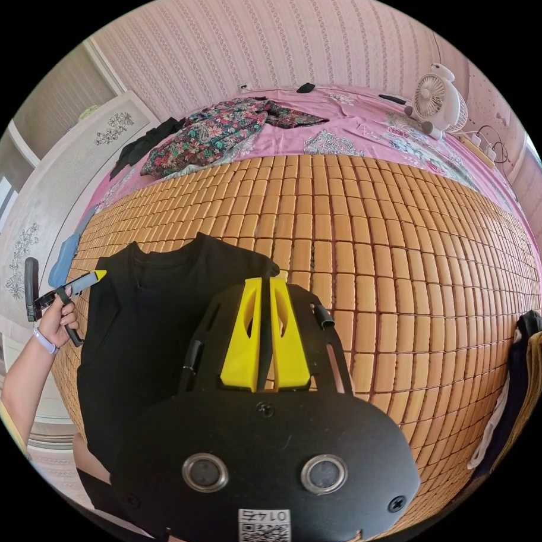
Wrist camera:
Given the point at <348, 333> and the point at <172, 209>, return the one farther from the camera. the point at <172, 209>
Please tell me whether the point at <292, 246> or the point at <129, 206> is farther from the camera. the point at <129, 206>
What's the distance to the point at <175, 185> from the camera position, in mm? 336 mm
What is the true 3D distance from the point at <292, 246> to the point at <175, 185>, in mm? 342 mm
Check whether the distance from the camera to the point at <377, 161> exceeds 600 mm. no
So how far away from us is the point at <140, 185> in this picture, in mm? 412 mm
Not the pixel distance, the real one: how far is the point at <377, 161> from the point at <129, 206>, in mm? 638 mm
